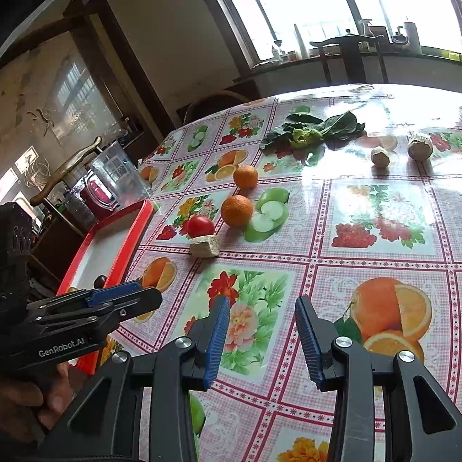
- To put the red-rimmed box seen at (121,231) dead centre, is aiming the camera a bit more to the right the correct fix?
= no
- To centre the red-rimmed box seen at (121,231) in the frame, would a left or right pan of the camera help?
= left
